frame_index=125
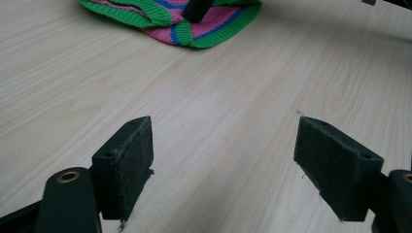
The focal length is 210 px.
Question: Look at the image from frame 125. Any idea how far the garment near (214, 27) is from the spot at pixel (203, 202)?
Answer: The distance from the garment near (214, 27) to the spot at pixel (203, 202) is 8.0 inches.

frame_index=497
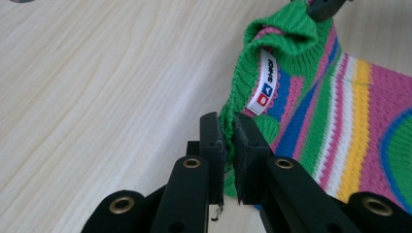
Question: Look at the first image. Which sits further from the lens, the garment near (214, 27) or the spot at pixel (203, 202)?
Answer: Of the two, the spot at pixel (203, 202) and the garment near (214, 27), the farther is the garment near (214, 27).

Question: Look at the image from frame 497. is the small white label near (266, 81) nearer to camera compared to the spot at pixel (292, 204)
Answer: Nope

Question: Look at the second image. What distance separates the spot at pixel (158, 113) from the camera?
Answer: The depth of the spot at pixel (158, 113) is 7.4 inches.

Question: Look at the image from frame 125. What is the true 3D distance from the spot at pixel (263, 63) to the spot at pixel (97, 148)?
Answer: distance from the spot at pixel (263, 63) to the spot at pixel (97, 148) is roughly 7.1 inches

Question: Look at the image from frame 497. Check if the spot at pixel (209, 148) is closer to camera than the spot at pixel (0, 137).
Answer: Yep

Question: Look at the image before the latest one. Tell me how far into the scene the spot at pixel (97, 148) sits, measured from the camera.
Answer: Along the camera's viewing axis, the spot at pixel (97, 148) is 6.1 inches out.

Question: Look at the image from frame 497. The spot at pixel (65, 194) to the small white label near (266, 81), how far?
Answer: As the crow flies, the spot at pixel (65, 194) to the small white label near (266, 81) is 6.7 inches.

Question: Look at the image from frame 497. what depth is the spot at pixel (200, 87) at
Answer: The range from the camera to the spot at pixel (200, 87) is 7.8 inches.

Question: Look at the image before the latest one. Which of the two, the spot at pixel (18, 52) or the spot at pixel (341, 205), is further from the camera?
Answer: Comparing the spot at pixel (18, 52) with the spot at pixel (341, 205), the object at greater depth is the spot at pixel (18, 52).

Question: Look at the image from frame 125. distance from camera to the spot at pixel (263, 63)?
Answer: Along the camera's viewing axis, the spot at pixel (263, 63) is 9.0 inches out.

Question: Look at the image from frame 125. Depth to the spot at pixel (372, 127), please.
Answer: The picture puts the spot at pixel (372, 127) at a depth of 7.6 inches.

